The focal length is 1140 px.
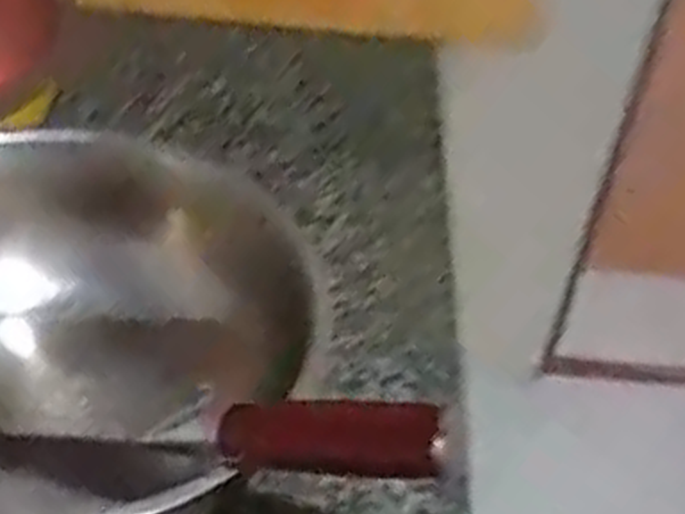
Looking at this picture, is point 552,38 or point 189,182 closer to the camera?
point 189,182

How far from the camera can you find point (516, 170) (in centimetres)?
151.2

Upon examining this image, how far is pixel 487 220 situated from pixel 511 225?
0.032 metres

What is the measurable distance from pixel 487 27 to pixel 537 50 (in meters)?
0.074

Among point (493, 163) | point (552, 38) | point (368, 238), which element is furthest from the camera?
point (493, 163)

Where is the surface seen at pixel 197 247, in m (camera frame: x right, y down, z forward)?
(-0.075, -0.005, 0.586)

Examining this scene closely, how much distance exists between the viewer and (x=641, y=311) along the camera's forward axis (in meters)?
1.810

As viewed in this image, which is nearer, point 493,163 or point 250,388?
point 250,388

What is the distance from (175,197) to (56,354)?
0.101m

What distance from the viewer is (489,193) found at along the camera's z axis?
1540 mm

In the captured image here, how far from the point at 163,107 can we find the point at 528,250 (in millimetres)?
873

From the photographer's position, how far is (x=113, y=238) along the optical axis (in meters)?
0.598

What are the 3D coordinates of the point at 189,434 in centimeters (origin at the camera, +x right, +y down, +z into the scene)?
(-6.4, 7.5, 47.3)

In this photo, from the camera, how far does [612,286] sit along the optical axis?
1798 mm

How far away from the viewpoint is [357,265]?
68.7 cm

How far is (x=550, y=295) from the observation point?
157.9 cm

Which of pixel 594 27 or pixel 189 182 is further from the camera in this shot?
pixel 594 27

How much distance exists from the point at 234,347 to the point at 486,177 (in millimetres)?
1017

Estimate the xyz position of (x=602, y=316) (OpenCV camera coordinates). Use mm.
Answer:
(400, 94, 1800)

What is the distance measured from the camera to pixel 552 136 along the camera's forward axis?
1.460 meters

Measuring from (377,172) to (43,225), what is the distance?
234mm

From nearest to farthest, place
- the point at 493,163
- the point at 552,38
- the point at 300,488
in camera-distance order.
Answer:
1. the point at 300,488
2. the point at 552,38
3. the point at 493,163

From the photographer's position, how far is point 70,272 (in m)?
0.610
